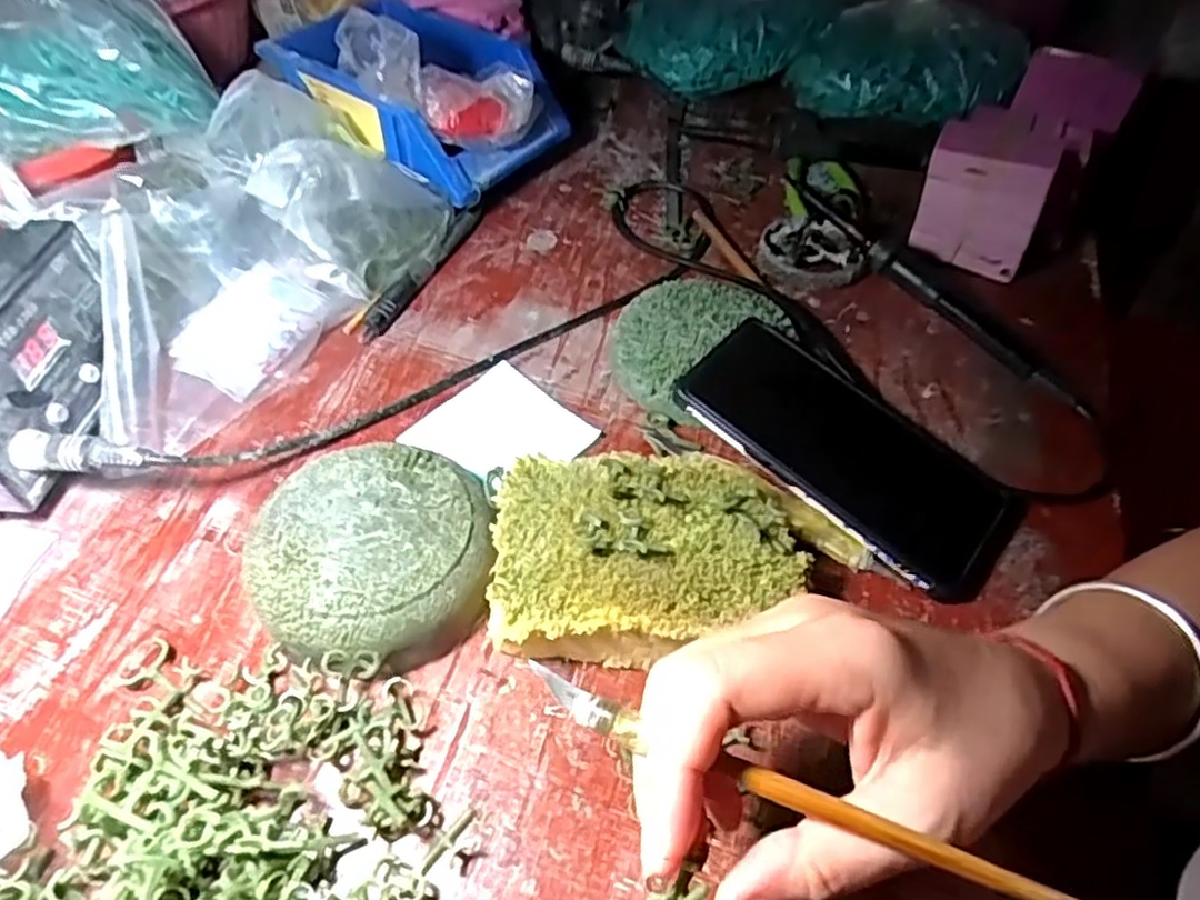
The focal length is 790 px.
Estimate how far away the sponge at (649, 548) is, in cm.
34.5
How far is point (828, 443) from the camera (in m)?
0.391
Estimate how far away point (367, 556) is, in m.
0.326
